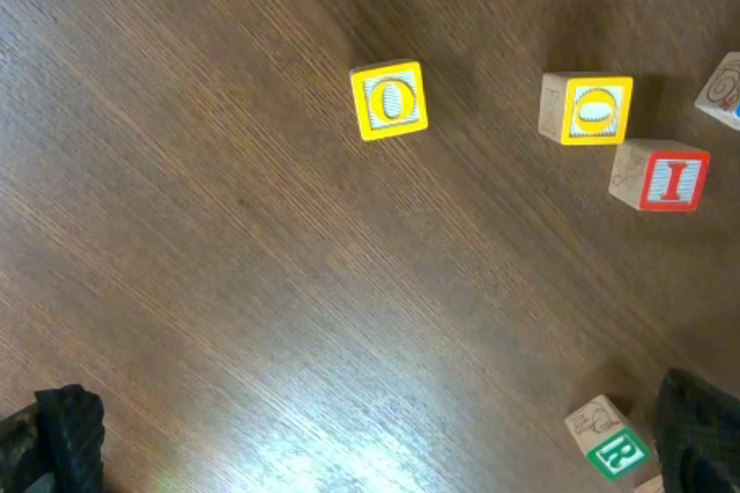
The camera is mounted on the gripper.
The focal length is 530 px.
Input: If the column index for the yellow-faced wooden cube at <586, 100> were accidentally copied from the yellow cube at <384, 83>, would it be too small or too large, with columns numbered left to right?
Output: too small
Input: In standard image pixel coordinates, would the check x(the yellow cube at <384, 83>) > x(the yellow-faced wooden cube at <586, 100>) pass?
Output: no
